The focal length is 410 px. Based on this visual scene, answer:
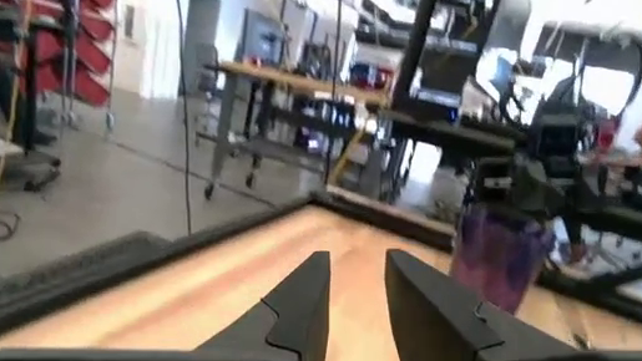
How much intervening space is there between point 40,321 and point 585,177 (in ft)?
1.931

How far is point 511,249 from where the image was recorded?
0.381 metres

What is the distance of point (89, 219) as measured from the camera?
230.6cm

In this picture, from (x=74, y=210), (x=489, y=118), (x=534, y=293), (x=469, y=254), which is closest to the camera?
(x=469, y=254)

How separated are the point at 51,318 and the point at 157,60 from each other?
5445 millimetres

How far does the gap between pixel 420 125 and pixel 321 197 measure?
396 millimetres

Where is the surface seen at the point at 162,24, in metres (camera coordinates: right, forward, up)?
(-1.973, 5.123, 1.948)

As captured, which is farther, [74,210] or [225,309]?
[74,210]

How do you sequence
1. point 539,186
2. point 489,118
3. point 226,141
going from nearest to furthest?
1. point 539,186
2. point 489,118
3. point 226,141

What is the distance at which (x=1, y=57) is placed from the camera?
2507mm

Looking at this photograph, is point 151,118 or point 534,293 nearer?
point 534,293

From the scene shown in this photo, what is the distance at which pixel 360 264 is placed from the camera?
605 millimetres

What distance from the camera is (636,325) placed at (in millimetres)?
603

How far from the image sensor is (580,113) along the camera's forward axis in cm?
52.6

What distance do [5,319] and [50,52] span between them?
12.940ft

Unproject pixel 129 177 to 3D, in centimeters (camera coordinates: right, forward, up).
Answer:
(-148.3, 312.4, 2.3)

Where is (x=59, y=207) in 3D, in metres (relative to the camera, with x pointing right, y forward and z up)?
(-1.548, 2.373, -0.159)

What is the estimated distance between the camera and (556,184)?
50.2cm

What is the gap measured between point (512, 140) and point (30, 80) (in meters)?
3.053

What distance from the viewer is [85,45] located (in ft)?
12.894

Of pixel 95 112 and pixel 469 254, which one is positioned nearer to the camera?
pixel 469 254

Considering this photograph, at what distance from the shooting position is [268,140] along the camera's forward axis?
3.782 meters

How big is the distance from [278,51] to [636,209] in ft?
11.870
